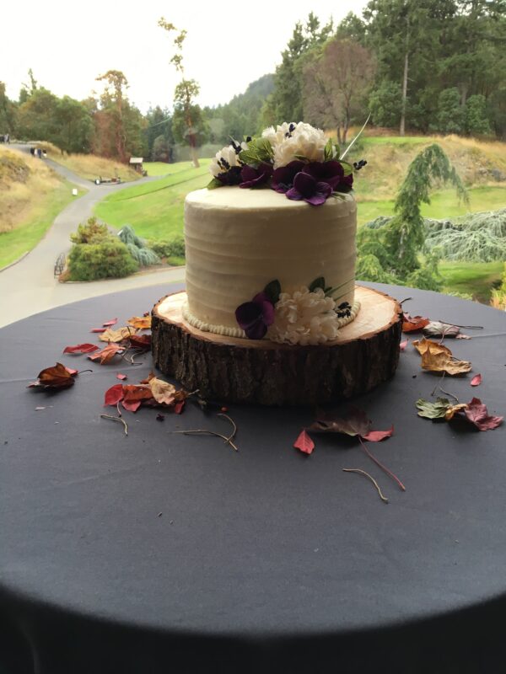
Estimate how far from the lens the wood slice cake stand at (280, 361) is. Measure in millimetres. Answer in JSON.
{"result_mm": 1046}
What distance is pixel (487, 494) from the camera at? Measure in millimetres. Answer in JSON.
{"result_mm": 871}
I want to know how far the piped icing border at (241, 332) is from the camera. Measure in millimetres. Answer in JSON.
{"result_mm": 1083}
